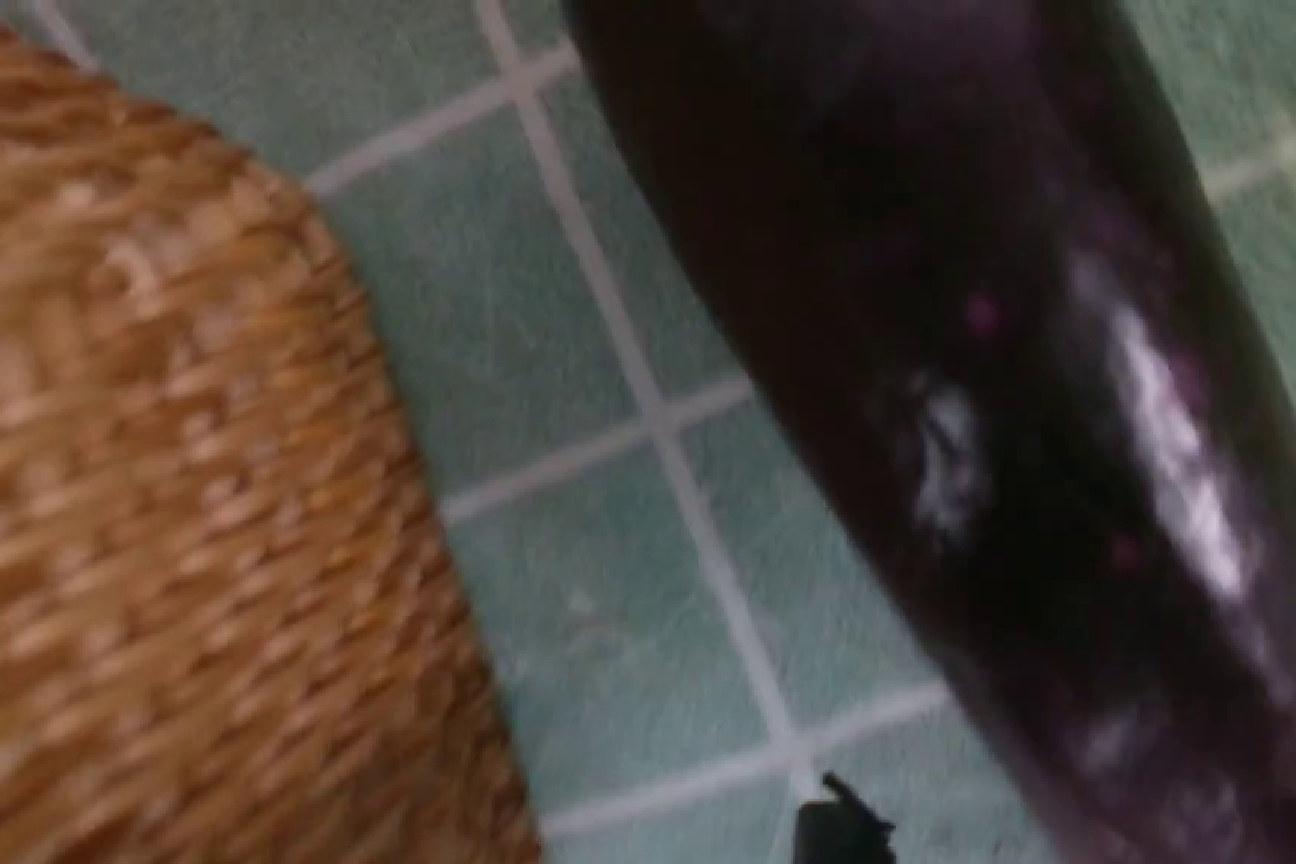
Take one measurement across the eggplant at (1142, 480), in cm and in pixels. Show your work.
Actual size ≈ 3.6 cm
Edge pixels: (890, 597), (1290, 412)
Size in pixels = √((1290 - 890)² + (597 - 412)²) = 441 px
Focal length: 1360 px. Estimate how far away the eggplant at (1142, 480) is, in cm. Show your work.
Depth = focal length · actual size / size in pixels = 1360 · 3.6 / 441 = 11.1 cm
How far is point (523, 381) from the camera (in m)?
0.156
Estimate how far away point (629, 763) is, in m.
0.159
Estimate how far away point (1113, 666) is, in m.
0.113
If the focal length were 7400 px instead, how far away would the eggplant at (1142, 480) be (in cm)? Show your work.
Depth = focal length · actual size / size in pixels = 7400 · 3.6 / 441 = 60.4 cm
